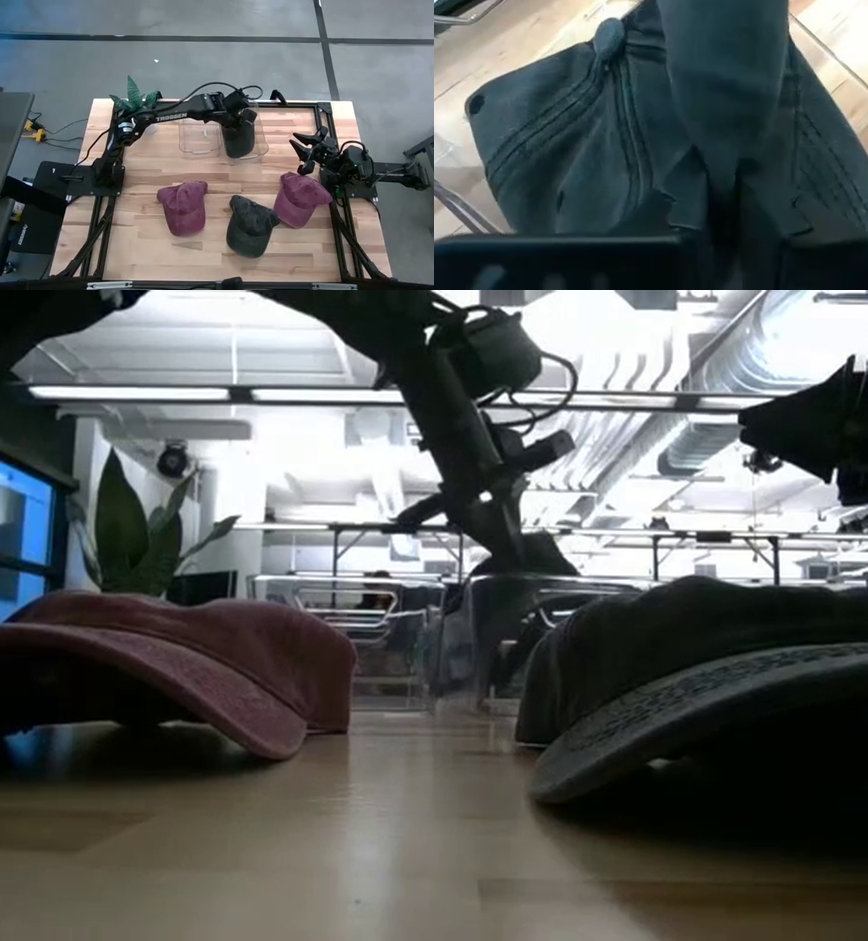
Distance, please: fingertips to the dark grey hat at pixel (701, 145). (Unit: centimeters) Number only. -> 1.8
